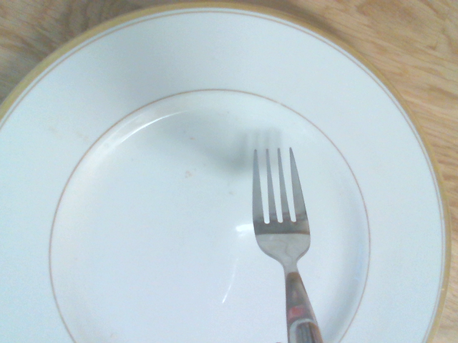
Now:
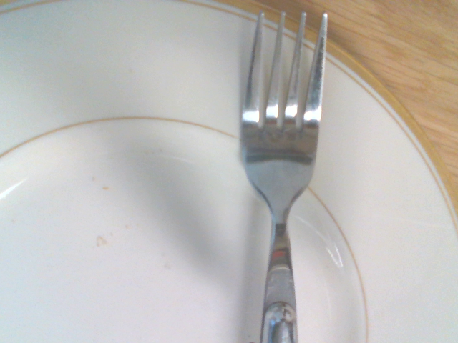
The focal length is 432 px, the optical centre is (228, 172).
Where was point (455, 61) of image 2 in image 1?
[423, 55]
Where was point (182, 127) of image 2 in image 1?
[242, 97]
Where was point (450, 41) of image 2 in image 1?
[419, 41]
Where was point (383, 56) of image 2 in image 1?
[373, 52]
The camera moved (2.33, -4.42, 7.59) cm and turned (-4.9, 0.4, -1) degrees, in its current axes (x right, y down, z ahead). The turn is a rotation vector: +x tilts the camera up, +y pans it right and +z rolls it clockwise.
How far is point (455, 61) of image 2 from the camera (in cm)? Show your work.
In image 1: (423, 55)
Lens distortion: small
Without the rotation = (423, 55) rotated by (4.9, -0.4, 1) degrees = (427, 18)
Parallax in y = 18 − 61 = -43 px
Pixels from centre = 18 − 172 = -154 px
Depth = (focal length × move down − pixels from centre × move ahead) / parallax = (432 × (-4.42) − (-154) × 7.59) / (-43) = (-1909.44 − (-1168.86)) / (-43) = -740.58 / (-43) = 17.2 cm
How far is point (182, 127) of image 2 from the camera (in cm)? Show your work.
In image 1: (242, 97)
Lens distortion: small
Without the rotation = (242, 97) rotated by (4.9, -0.4, 1) degrees = (241, 59)
Parallax in y = 59 − 127 = -68 px
Pixels from centre = 59 − 172 = -113 px
Depth = (focal length × move down − pixels from centre × move ahead) / parallax = (432 × (-4.42) − (-113) × 7.59) / (-68) = (-1909.44 − (-857.67)) / (-68) = -1051.77 / (-68) = 15.5 cm
